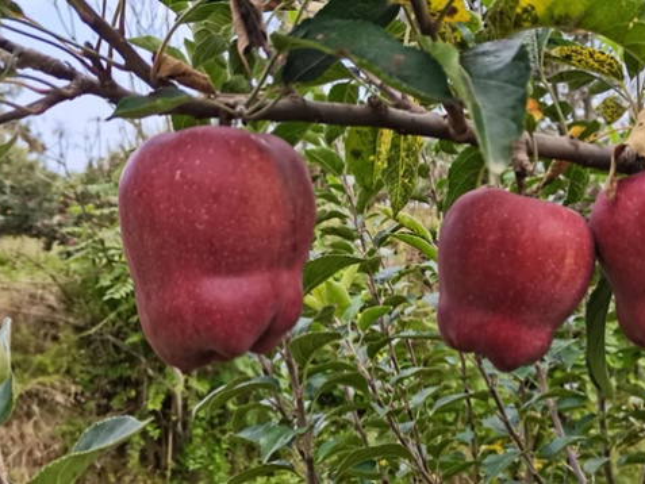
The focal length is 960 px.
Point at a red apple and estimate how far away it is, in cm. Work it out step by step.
Pixel: (217, 242)
Edge pixels: (211, 361), (219, 129)
Span in pixels = √((219 − 211)² + (361 − 129)²) = 232 px
Actual span ≈ 9.1 cm
Depth = focal length × actual span / span in pixels = 960 × 9.1 / 232 = 37.7 cm
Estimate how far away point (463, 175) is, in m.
0.533
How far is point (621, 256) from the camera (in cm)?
42.3
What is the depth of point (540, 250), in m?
0.410
